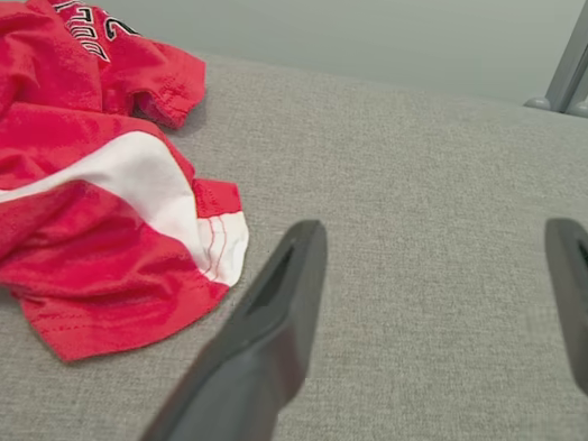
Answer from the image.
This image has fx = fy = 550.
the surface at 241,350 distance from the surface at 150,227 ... 0.177 metres.
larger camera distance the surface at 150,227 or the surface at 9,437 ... The surface at 150,227.
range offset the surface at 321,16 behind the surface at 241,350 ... 0.583 metres.
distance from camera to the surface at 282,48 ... 0.699 metres.
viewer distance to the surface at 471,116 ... 0.395 metres.
